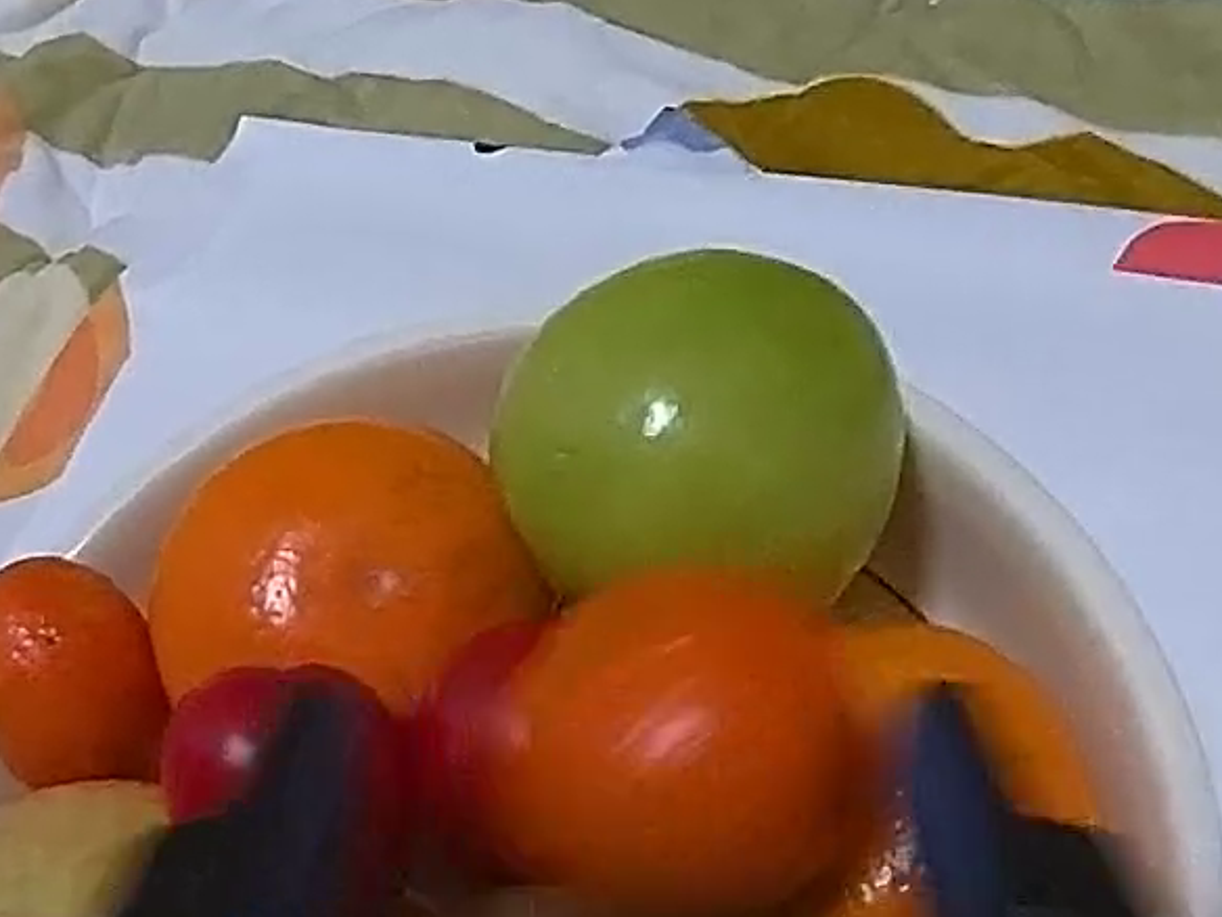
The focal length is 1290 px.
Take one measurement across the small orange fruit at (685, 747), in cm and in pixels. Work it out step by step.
Actual size ≈ 3.7 cm
Edge pixels: (623, 907), (751, 580)
Size in pixels = √((751 − 623)² + (907 − 580)²) = 351 px
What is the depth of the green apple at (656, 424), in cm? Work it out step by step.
Actual size ≈ 5.3 cm
Edge pixels: (493, 420), (909, 431)
Size in pixels = √((909 − 493)² + (431 − 420)²) = 416 px
Distance from the camera = focal length × actual size ÷ size in pixels = 1290 × 5.3 ÷ 416 = 16.4 cm
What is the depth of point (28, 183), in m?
0.639
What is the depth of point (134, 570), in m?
0.212
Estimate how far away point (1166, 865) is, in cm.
14.0
